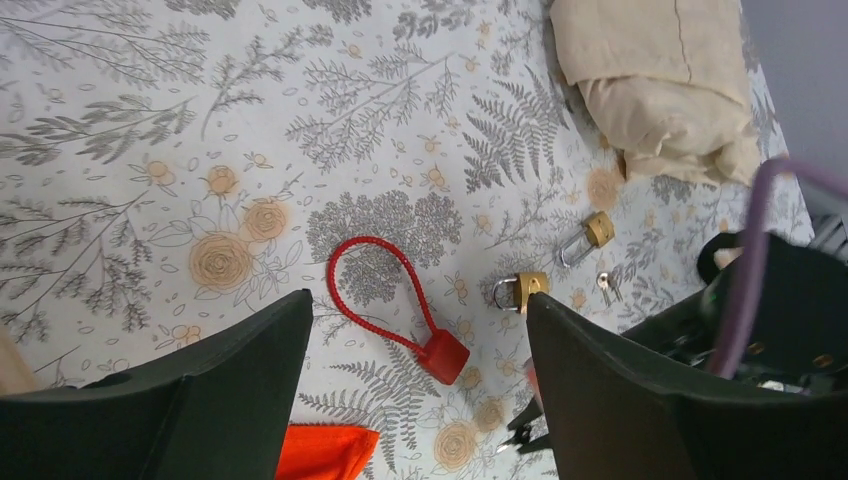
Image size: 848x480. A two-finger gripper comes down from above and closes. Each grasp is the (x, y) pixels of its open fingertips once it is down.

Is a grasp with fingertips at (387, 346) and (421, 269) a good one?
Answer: Yes

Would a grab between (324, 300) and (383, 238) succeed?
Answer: No

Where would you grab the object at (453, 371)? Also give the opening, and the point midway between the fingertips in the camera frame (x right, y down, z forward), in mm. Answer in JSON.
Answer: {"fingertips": [[374, 365], [440, 275]], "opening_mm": 89, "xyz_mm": [-14, 59, 344]}

